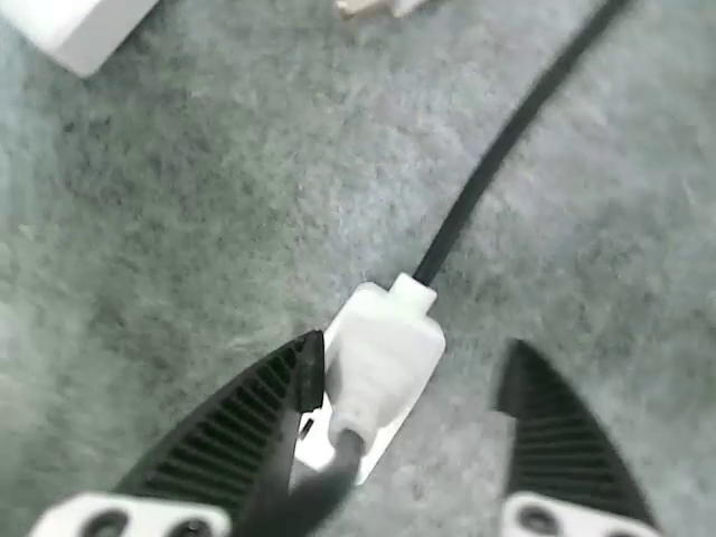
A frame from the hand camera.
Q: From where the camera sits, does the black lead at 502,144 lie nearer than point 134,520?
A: No
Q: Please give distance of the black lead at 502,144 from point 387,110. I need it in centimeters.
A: 3.3 cm
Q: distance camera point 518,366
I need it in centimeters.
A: 11.7 cm
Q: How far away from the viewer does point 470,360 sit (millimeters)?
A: 145 mm
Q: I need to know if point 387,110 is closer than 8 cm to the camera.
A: No
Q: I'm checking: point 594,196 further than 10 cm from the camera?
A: Yes
